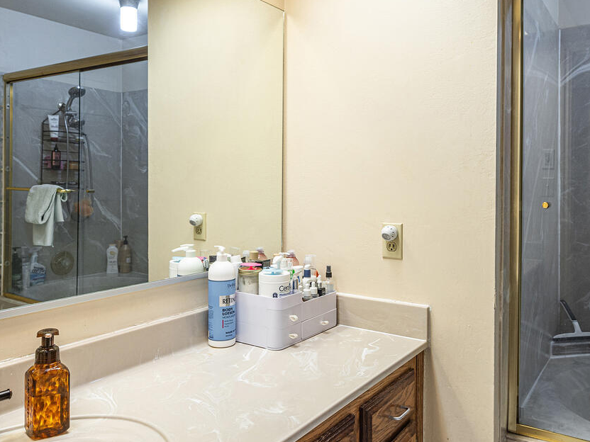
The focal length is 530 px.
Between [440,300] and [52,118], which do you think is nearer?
[52,118]

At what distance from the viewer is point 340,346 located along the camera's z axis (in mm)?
1526

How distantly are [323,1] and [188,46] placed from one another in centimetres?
49

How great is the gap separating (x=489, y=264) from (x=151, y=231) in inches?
37.6

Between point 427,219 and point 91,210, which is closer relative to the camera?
point 91,210

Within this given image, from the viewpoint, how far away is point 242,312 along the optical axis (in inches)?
61.2

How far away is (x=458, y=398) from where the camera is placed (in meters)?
1.54

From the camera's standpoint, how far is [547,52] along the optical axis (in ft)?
5.61

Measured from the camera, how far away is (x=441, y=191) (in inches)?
61.4

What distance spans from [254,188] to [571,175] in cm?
107

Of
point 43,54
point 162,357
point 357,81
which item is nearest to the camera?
point 43,54

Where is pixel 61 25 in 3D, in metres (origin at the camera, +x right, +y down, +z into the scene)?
(-0.53, -0.44, 1.24)

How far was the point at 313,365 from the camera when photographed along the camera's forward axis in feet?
4.46

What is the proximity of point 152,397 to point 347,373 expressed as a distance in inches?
18.4

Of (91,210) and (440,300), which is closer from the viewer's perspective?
(91,210)

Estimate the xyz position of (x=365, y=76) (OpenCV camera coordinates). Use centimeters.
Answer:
(22, -45, 170)

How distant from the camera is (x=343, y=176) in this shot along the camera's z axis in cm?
175

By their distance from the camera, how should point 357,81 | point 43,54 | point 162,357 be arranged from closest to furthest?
point 43,54
point 162,357
point 357,81

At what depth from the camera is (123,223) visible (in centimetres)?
140

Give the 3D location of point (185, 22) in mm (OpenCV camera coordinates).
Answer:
(-314, -568, 1573)

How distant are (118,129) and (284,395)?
2.61 feet

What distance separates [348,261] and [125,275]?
2.36 feet

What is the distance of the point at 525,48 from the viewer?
5.27 feet
